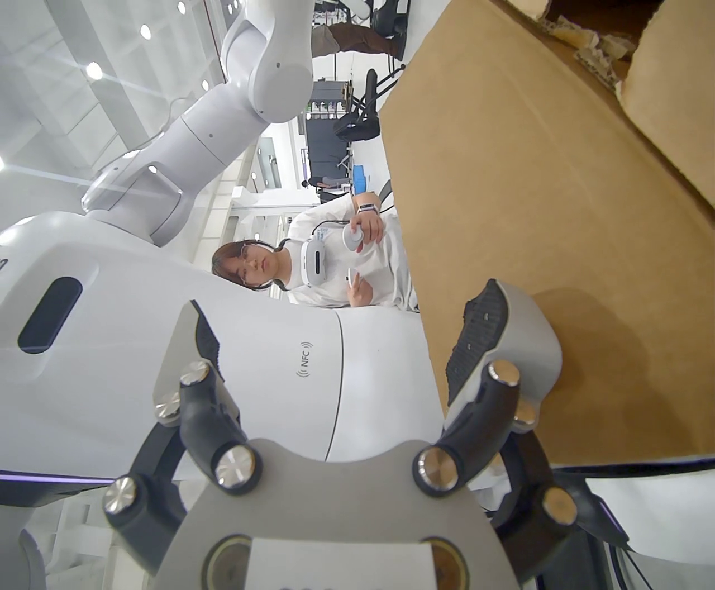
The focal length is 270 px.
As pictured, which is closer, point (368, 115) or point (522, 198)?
point (522, 198)

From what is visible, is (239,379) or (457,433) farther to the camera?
(239,379)

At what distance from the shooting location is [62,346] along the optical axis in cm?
20.1

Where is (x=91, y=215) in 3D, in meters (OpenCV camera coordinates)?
(-0.342, -0.086, 0.331)

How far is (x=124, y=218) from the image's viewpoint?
13.80 inches

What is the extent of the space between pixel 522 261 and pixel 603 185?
42 millimetres

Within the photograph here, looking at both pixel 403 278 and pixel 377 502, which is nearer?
pixel 377 502

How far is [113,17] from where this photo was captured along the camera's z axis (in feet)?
10.71

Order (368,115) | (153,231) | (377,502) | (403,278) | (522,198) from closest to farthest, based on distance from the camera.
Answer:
(377,502)
(522,198)
(153,231)
(403,278)
(368,115)

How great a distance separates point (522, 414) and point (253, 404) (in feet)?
0.79

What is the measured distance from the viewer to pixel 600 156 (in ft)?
0.30

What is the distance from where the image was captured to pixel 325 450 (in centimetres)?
26.3

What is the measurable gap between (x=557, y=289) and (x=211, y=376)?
0.434 ft

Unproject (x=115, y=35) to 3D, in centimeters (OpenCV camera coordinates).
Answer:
(-337.6, -353.4, 336.6)

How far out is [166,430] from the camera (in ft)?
0.24

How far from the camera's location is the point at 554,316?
10.6 cm

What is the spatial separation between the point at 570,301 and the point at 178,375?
0.477 feet

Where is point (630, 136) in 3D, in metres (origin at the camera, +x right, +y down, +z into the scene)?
(0.097, -0.050, 0.082)

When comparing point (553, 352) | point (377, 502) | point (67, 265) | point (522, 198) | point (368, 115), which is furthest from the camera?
point (368, 115)

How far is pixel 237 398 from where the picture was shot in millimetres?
249

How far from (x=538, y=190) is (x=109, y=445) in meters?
0.34

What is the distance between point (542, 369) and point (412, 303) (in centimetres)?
85.4

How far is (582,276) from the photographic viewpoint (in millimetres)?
98
